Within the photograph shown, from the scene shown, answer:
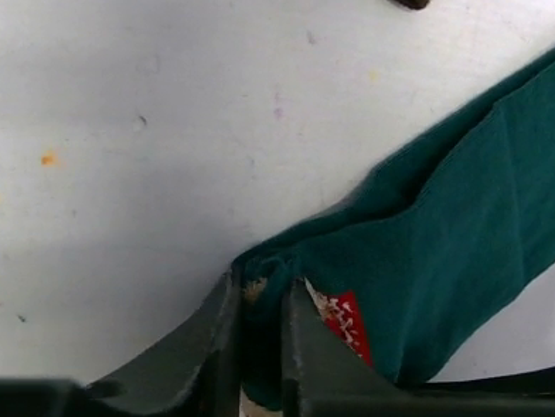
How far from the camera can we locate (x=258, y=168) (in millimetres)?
148

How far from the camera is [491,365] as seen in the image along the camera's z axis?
240 mm

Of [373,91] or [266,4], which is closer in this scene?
[266,4]

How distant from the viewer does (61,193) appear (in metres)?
0.124

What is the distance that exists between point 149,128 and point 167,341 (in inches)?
2.11

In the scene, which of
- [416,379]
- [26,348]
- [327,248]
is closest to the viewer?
[26,348]

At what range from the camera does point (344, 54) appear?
0.151 metres

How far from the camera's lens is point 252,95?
14.1 centimetres

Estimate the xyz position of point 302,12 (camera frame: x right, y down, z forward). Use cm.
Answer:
(0.6, -4.9, 14.1)

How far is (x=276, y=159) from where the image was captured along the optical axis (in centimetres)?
15.0

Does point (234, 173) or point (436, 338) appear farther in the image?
point (436, 338)

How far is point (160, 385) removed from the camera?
0.255 ft

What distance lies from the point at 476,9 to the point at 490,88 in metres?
0.027

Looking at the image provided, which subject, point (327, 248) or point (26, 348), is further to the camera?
point (327, 248)

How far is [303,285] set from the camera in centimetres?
13.6

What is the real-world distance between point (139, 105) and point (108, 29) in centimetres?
1.7

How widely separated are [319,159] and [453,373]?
0.124 m

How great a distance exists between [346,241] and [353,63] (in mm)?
50

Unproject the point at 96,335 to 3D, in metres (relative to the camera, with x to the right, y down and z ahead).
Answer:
(-0.045, 0.032, 0.138)

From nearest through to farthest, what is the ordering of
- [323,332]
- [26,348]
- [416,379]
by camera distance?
1. [323,332]
2. [26,348]
3. [416,379]

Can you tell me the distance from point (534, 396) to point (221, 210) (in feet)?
0.391

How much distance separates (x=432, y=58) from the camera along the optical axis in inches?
6.61

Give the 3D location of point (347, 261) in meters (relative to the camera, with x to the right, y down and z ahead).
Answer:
(0.021, 0.016, 0.161)
